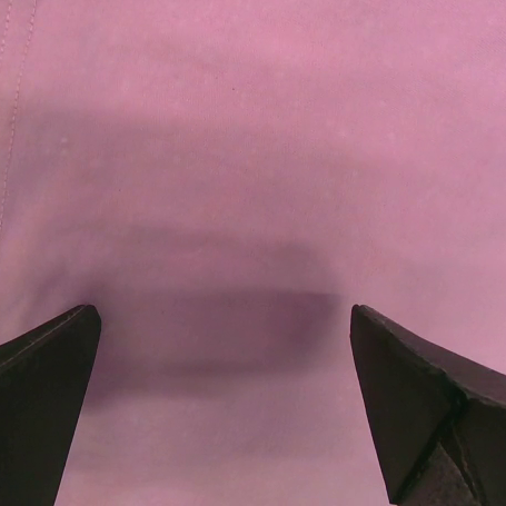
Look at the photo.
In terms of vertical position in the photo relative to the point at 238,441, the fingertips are further up.
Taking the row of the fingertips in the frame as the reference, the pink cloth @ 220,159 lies above it.
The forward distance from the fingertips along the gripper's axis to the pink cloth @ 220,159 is 39 mm.
